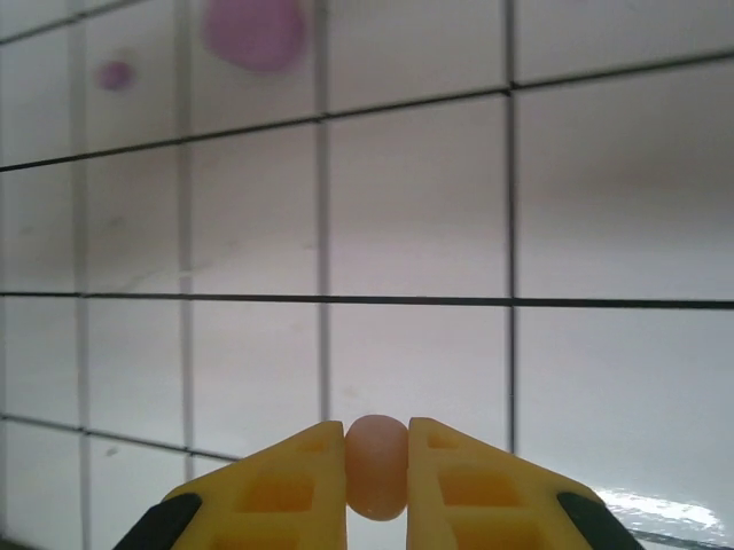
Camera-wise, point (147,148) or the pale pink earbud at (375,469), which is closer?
the pale pink earbud at (375,469)

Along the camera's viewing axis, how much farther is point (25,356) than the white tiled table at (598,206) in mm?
156 millimetres

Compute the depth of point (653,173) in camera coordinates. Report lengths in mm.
190 millimetres

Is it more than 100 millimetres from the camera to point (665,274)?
yes

